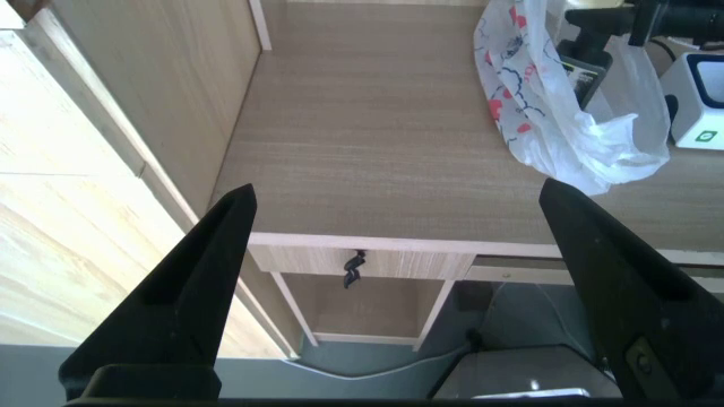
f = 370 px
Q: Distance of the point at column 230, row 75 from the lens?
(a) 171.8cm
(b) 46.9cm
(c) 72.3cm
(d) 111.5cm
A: b
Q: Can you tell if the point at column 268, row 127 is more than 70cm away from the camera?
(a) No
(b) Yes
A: a
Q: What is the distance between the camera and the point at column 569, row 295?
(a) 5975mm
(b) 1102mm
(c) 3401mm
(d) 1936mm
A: b
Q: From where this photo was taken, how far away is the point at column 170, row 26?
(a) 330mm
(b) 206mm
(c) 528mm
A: a
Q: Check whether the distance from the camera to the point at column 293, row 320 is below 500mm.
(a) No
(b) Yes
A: a
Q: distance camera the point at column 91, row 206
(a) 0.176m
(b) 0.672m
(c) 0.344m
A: c
